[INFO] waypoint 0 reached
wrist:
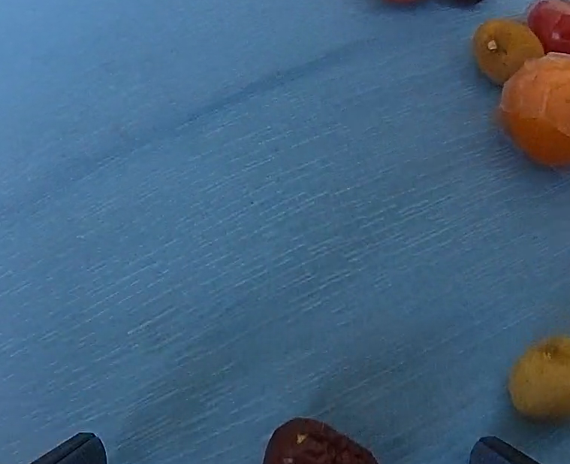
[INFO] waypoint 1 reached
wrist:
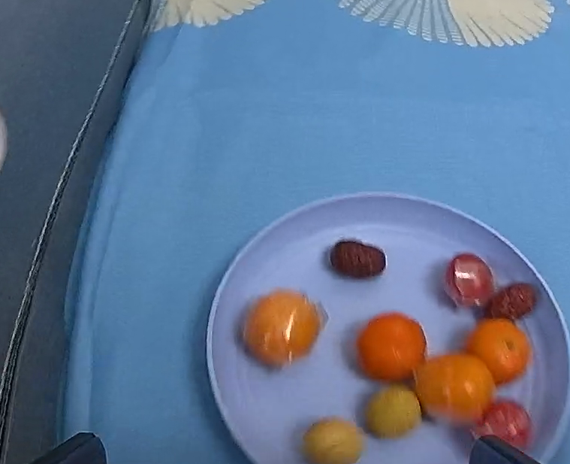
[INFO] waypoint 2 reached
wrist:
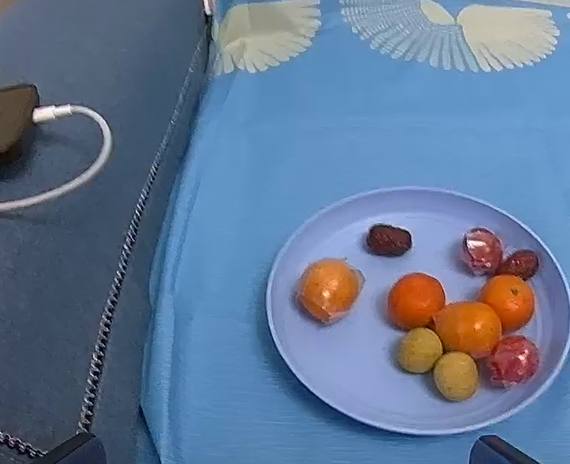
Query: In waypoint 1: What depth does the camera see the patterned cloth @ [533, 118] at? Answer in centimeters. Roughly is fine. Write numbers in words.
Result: forty-four centimetres
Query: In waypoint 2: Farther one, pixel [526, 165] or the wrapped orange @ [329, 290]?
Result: pixel [526, 165]
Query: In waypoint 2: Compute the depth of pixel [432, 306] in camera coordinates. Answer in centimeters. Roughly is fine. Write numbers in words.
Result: thirty-four centimetres
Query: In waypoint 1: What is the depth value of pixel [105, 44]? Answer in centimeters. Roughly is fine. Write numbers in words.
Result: forty-one centimetres
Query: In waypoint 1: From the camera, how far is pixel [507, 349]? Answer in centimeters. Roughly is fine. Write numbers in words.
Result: twenty-seven centimetres
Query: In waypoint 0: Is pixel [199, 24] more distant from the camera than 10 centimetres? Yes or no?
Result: yes
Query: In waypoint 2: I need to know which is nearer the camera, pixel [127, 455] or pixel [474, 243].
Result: pixel [127, 455]
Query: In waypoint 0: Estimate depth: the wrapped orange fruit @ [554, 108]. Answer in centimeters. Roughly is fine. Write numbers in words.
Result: sixteen centimetres
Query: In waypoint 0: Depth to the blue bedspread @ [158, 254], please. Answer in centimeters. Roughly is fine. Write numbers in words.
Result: seventeen centimetres
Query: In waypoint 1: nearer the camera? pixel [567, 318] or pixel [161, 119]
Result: pixel [567, 318]
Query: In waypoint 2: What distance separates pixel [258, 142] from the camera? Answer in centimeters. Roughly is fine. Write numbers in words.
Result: fifty-two centimetres
